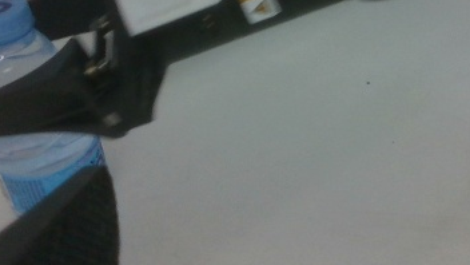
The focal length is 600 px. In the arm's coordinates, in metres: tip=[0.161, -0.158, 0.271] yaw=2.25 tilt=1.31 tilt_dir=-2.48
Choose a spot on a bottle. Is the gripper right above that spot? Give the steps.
Bottle: at (43, 158)
Spot straight below the gripper: below the picture
Gap right in the picture ≈ -0.141 m
Gap up in the picture ≈ 0.173 m
Picture right, in the arm's axes = (cos(yaw), sin(yaw)) = (cos(2.25), sin(2.25)) = (-0.628, 0.778)
Picture up, in the arm's axes = (-sin(yaw), cos(yaw)) = (-0.778, -0.628)
Move = gap right · picture right + gap up · picture up = -0.141 · (-0.628, 0.778) + 0.173 · (-0.778, -0.628) = (-0.046, -0.218) m
New position = tip + move = (0.161, -0.158) + (-0.046, -0.218) = (0.115, -0.376) m
Length of the move = √((-0.046)² + (-0.218)²) = 0.223 m
Lined up (within 0.02 m)? 0.223 ≥ 0.02, so no
